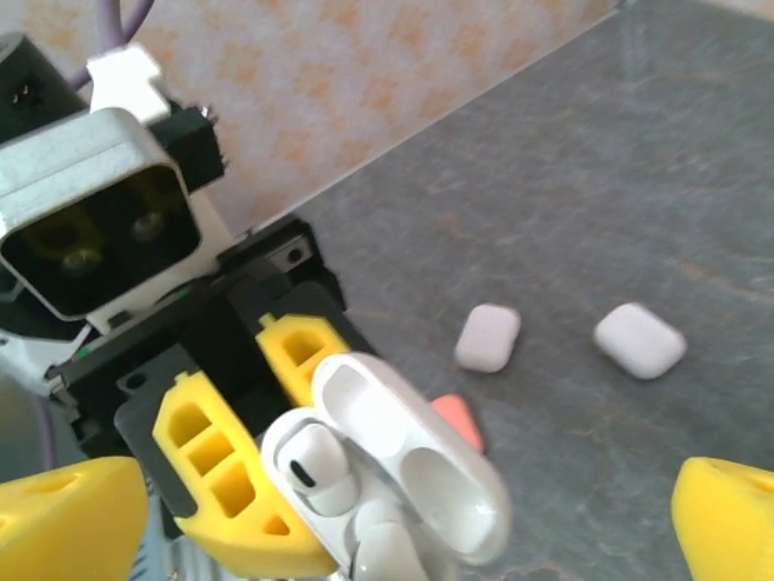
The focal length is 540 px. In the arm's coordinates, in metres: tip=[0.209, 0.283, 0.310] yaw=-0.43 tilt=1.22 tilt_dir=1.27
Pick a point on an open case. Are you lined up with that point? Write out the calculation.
Open case: pixel (417, 485)
Going straight down, the gripper lands at: (464, 543)
Gap right in the picture ≈ -0.009 m
Gap up in the picture ≈ 0.012 m
Picture right, in the arm's axes = (cos(yaw), sin(yaw)) = (cos(-0.43), sin(-0.43)) = (0.909, -0.417)
Picture up, in the arm's axes = (-sin(yaw), cos(yaw)) = (0.417, 0.909)
Move = gap right × picture right + gap up × picture up = -0.009 × (0.909, -0.417) + 0.012 × (0.417, 0.909) = (-0.003, 0.015) m
New position = tip + move = (0.209, 0.283) + (-0.003, 0.015) = (0.206, 0.298) m
Length of the move = √((-0.003)² + 0.015²) = 0.015 m
Lined up (within 0.02 m)? 0.015 < 0.02, so yes
